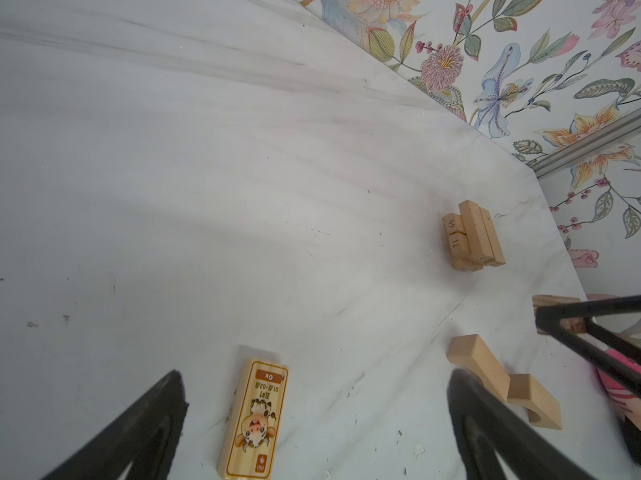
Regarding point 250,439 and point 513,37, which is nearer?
point 250,439

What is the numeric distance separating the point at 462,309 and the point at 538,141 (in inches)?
25.14

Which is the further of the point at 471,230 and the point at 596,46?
the point at 596,46

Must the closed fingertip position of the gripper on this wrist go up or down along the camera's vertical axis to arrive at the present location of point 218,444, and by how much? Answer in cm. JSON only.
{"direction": "down", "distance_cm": 6.8}

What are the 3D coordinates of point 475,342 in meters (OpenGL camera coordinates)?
(0.162, -0.100, -0.287)

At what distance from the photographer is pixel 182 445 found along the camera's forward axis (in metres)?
0.157

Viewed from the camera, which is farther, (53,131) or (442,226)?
(442,226)

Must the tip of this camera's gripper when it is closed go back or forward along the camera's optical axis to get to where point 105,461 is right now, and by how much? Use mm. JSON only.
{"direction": "back", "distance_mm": 33}

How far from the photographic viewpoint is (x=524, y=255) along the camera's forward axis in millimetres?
506

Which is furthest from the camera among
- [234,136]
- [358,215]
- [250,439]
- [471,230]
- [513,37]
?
[513,37]

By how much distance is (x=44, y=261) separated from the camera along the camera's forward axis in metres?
0.152

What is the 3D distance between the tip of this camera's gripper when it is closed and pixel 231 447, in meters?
0.101

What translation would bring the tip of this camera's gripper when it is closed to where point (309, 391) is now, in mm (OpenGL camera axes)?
(-7, -59, -112)

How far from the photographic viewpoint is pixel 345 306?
25.2cm

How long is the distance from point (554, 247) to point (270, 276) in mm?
679

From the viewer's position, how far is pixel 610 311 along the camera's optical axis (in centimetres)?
18.4

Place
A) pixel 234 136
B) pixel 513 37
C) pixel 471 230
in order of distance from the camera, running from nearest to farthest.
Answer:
pixel 234 136 < pixel 471 230 < pixel 513 37

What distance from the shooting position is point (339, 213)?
289mm

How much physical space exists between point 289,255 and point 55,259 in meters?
0.152

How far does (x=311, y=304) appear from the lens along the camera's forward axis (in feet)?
0.767

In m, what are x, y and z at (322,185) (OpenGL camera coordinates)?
(0.002, 0.056, -0.290)

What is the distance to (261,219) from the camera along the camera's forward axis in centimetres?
23.7

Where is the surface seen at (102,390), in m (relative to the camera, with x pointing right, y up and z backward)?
(-0.119, -0.076, -0.147)

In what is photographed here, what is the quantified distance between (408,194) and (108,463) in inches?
14.48

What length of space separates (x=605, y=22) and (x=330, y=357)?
734 mm

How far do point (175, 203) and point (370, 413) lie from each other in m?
0.222

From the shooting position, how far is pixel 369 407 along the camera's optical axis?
22.9 centimetres
